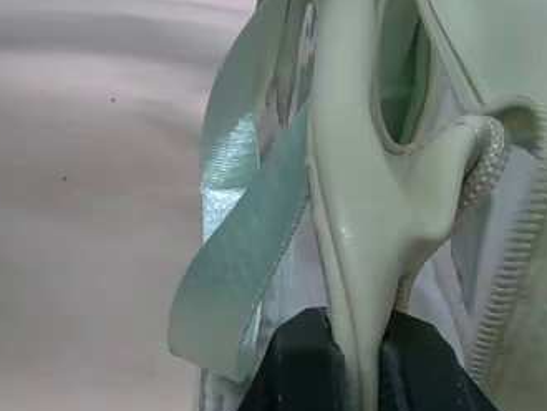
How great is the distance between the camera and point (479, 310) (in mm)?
92

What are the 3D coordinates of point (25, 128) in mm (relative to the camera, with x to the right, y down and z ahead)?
(-133, -41, 358)

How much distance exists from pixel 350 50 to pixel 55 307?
0.615ft

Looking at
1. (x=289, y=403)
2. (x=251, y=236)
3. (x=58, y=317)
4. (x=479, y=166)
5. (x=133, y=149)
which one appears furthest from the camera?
(x=133, y=149)

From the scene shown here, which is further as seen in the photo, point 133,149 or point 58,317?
point 133,149

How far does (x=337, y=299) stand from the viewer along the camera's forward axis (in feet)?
0.266

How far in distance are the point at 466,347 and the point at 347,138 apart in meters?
0.035

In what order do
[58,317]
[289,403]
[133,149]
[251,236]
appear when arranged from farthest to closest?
[133,149], [58,317], [251,236], [289,403]

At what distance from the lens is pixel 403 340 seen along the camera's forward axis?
77 millimetres

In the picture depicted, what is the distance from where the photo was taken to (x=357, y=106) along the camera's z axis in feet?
0.330

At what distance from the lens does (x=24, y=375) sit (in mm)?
227

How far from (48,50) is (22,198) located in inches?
6.47

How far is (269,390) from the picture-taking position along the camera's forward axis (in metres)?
0.072

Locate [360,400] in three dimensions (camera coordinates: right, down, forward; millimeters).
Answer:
(10, 23, 75)

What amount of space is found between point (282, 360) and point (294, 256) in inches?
1.52

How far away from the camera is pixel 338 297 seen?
3.19 inches

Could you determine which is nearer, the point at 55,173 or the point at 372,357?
the point at 372,357

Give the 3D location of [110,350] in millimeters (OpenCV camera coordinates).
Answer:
(-61, 55, 243)

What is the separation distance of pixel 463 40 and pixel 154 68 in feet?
1.135

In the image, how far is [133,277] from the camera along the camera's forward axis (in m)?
0.278

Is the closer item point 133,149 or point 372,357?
point 372,357

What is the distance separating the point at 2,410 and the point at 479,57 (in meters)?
0.185

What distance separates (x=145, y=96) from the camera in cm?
41.0
